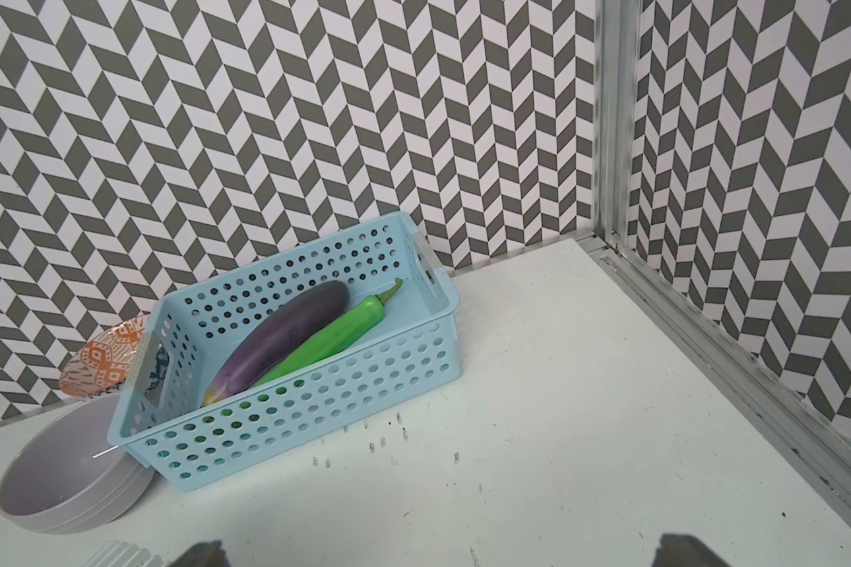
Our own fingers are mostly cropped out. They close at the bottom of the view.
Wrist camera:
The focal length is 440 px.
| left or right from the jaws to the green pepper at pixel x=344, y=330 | left |
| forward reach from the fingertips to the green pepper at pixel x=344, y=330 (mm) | 342 |
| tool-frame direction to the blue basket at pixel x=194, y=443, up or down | down |
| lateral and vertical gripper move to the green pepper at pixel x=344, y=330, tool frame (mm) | left 68 and down 153 |
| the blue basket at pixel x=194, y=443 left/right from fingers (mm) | left 175 |
